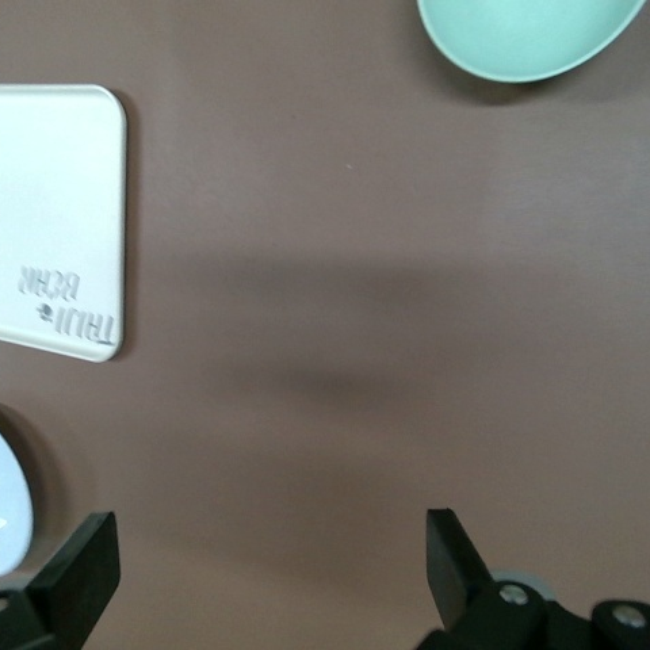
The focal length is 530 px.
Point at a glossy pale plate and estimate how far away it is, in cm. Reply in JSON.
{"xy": [516, 41], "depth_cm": 35.1}
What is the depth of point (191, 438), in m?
0.518
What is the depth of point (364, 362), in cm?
43.9
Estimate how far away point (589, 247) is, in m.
0.365
